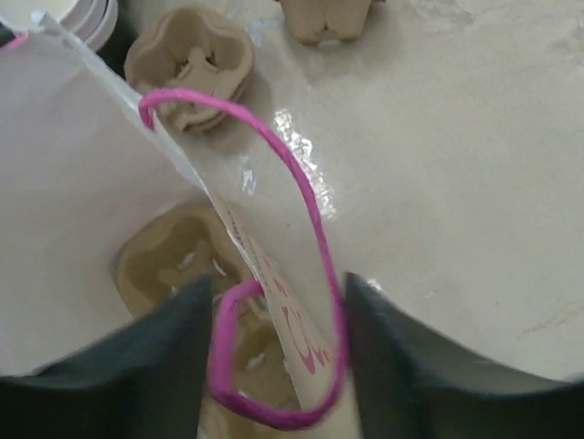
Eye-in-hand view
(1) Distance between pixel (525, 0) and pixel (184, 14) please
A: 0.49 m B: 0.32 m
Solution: B
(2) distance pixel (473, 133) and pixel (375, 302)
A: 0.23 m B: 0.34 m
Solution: B
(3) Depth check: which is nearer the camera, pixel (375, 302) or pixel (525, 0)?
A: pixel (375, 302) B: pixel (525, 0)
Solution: A
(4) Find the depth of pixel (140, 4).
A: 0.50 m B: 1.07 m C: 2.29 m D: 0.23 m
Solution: A
